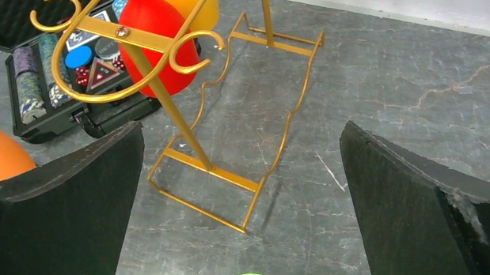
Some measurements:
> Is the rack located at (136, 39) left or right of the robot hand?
Left
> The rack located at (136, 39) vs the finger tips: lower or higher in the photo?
Higher
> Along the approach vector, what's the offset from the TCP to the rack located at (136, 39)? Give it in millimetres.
85 millimetres
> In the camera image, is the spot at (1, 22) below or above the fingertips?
Above
